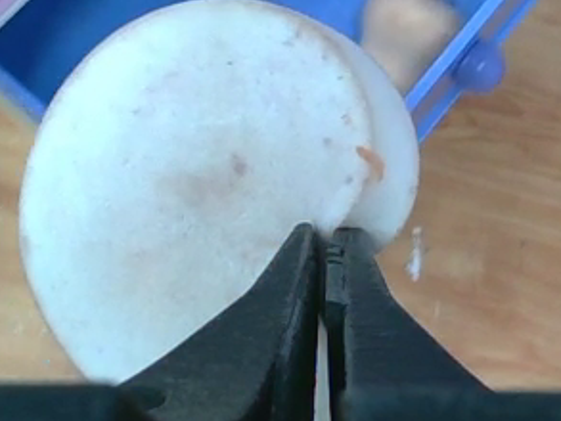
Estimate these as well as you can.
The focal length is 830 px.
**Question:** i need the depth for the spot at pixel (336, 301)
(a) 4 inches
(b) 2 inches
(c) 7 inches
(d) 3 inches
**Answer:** (a)

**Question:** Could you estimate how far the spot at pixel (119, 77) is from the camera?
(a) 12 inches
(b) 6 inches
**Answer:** (b)

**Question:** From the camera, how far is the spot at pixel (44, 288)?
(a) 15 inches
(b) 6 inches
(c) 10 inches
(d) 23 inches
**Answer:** (b)

